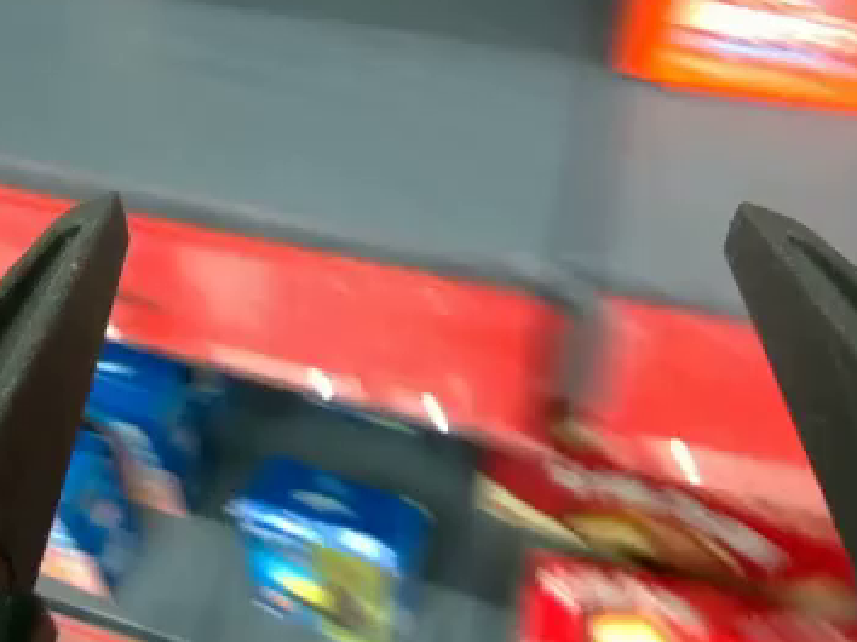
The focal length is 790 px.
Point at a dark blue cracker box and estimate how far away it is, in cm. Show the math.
Location: (93, 548)
Edges: (82, 587), (115, 453)
Span in pixels = sqrt((115 - 82)^2 + (587 - 453)^2) = 138 px
Real span: about 8.9 cm
Depth = focal length * real span / span in pixels = 790 * 8.9 / 138 = 50.9 cm
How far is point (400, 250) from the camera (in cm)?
19.5
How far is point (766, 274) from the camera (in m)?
0.112
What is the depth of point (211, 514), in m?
0.546
